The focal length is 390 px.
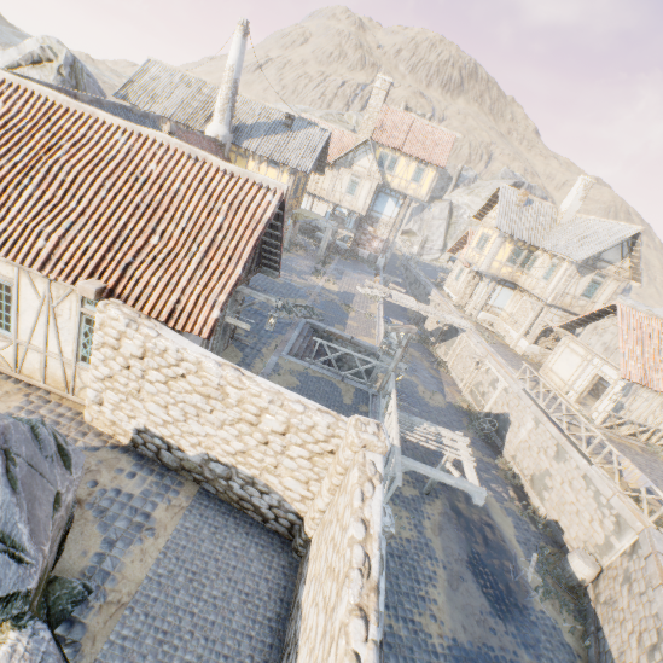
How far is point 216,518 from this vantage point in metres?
7.58

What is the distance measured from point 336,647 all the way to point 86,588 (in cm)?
432

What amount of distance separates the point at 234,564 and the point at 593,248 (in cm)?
2757

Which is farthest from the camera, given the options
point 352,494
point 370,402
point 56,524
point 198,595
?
point 370,402

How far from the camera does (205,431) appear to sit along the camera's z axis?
7.66m

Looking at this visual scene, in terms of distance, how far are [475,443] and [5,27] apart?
108143 millimetres

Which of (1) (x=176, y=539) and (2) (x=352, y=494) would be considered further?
(1) (x=176, y=539)

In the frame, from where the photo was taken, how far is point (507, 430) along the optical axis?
70.6ft

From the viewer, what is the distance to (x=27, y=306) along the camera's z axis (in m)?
8.21

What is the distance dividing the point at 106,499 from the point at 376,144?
34.9 m

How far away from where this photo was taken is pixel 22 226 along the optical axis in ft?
26.7

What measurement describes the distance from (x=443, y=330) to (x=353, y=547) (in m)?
29.5

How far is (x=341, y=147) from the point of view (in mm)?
37062

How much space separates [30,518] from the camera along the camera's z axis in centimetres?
388

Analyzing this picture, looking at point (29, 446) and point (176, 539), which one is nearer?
point (29, 446)

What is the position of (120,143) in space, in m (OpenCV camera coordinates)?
(-5.08, -4.49, 9.34)

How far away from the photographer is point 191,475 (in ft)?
26.7

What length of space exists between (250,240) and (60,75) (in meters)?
21.4

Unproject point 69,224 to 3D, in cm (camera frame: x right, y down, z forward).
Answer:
(-567, -230, 827)

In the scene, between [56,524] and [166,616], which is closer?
[56,524]

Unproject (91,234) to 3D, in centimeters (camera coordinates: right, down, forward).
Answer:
(-524, -208, 833)

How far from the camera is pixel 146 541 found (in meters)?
6.64

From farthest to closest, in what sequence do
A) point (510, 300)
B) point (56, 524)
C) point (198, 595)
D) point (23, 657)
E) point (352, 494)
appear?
point (510, 300), point (198, 595), point (352, 494), point (56, 524), point (23, 657)
